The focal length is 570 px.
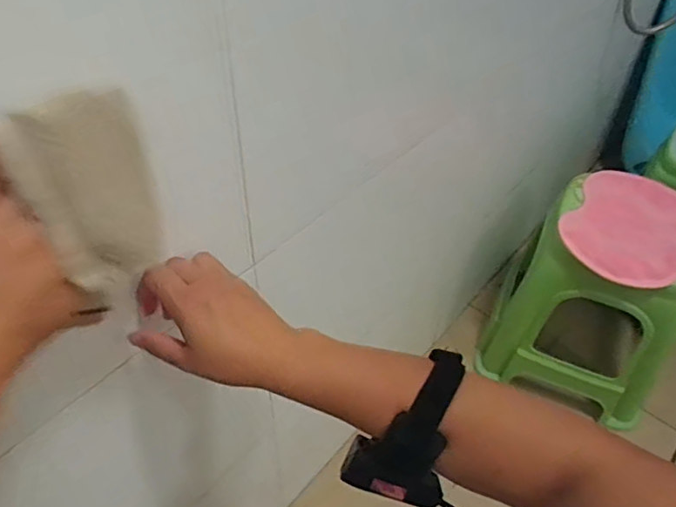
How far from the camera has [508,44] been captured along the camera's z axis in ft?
4.352

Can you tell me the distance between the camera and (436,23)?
141.1cm

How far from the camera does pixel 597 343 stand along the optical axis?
1035 millimetres

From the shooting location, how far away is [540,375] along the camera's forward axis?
100.7 centimetres

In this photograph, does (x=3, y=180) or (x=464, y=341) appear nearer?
(x=3, y=180)

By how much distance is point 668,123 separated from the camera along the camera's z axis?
49.17 inches

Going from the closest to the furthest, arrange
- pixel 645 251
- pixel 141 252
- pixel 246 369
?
pixel 141 252 < pixel 246 369 < pixel 645 251

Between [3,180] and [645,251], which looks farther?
[645,251]

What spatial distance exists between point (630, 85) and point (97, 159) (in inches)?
50.24

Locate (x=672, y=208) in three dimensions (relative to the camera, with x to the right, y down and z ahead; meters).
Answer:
(0.512, -0.068, 0.855)

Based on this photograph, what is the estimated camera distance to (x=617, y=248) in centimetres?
81.9

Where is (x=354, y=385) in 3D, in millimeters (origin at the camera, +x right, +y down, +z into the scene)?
(11, 86, 366)

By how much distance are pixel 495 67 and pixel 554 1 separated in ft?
0.702

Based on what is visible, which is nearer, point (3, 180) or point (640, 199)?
point (3, 180)

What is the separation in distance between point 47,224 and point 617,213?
2.610 ft

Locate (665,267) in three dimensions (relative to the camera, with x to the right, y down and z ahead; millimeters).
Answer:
(478, 22, 810)

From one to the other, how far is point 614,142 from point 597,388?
66.1cm

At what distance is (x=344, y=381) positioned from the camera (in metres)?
0.368

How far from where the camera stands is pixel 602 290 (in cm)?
84.8

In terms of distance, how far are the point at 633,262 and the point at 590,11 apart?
593 mm

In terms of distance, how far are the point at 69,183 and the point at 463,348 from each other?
924 millimetres

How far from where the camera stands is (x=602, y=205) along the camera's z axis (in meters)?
0.856

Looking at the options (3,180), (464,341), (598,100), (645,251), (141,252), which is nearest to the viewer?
(3,180)
